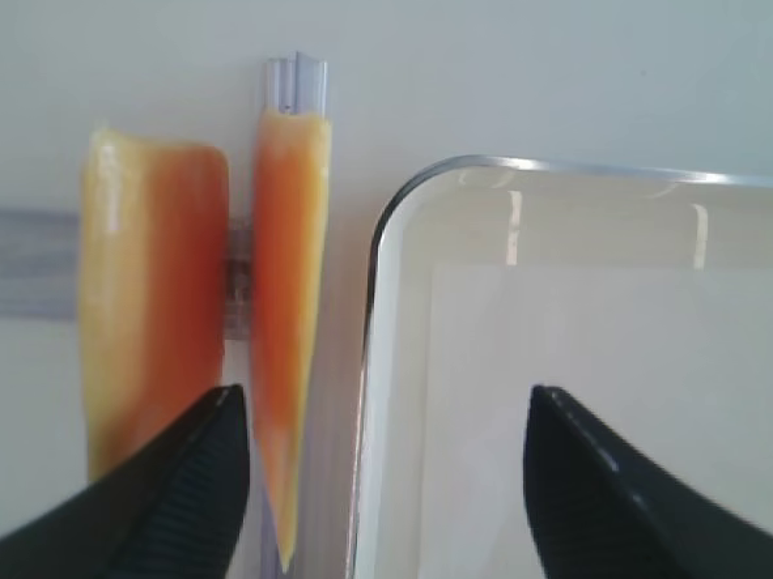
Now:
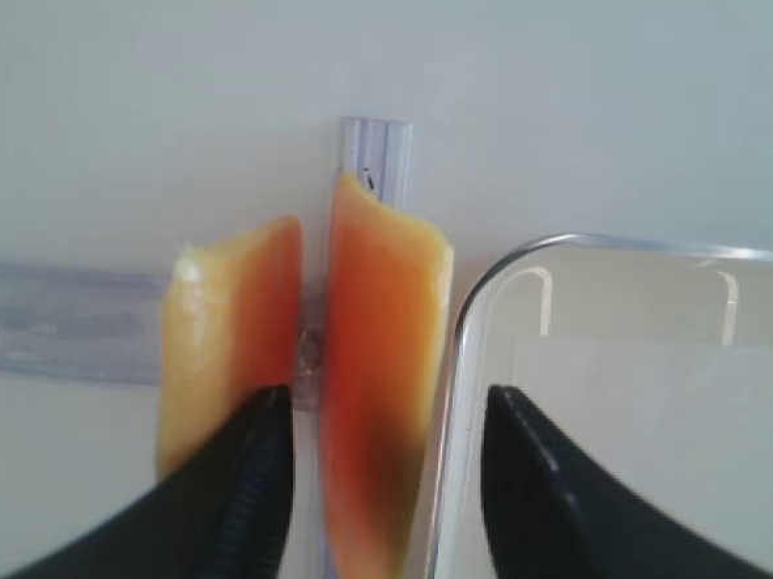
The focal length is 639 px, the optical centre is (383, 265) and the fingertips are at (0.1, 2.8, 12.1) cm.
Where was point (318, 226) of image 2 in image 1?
[244, 164]
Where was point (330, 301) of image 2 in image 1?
[255, 232]
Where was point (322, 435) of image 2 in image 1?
[253, 363]
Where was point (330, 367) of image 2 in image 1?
[256, 294]
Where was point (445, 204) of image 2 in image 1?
[361, 138]
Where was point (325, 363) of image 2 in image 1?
[253, 293]
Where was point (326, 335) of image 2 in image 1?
[253, 265]
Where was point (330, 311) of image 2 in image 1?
[255, 242]
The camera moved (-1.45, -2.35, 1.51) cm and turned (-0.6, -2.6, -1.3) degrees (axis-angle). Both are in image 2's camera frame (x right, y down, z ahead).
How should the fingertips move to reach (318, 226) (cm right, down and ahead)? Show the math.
Match in image 1: (244, 164)
Lens distortion: small
With the camera's turn undone = (244, 164) rotated by (0.6, 2.6, 1.3) degrees = (276, 155)
Shift in y = 155 - 226 = -71 px
Pixels from centre = 155 - 265 = -110 px
Depth = (focal length * move down - pixels from centre * move ahead) / shift = (639 * (-2.35) - (-110) * 1.51) / (-71) = (-1501.65 - (-166.1)) / (-71) = -1335.55 / (-71) = 18.8 cm
Right of the camera = (x - centre x) * depth / focal length = (318 - 383) * 18.8 / 639 = -1.9 cm
Down from the camera = (y - centre y) * depth / focal length = (226 - 265) * 18.8 / 639 = -1.1 cm
From the fingertips = (right, down, depth) - fingertips = (-1.9, -1.1, 18.8) - (0.1, 2.8, 12.1) = (-2.0, -3.9, 6.7) cm
Between the fingers? no
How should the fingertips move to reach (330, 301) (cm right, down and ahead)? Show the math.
Match in image 1: (255, 232)
Lens distortion: small
With the camera's turn undone = (255, 232) rotated by (0.6, 2.6, 1.3) degrees = (286, 223)
Shift in y = 223 - 301 = -78 px
Pixels from centre = 223 - 265 = -42 px
Depth = (focal length * move down - pixels from centre * move ahead) / shift = (639 * (-2.35) - (-42) * 1.51) / (-78) = (-1501.65 - (-63.42)) / (-78) = -1438.23 / (-78) = 18.4 cm
Right of the camera = (x - centre x) * depth / focal length = (330 - 383) * 18.4 / 639 = -1.5 cm
Down from the camera = (y - centre y) * depth / focal length = (301 - 265) * 18.4 / 639 = 1.0 cm
From the fingertips = (right, down, depth) - fingertips = (-1.5, 1.0, 18.4) - (0.1, 2.8, 12.1) = (-1.6, -1.8, 6.3) cm
Between the fingers? no
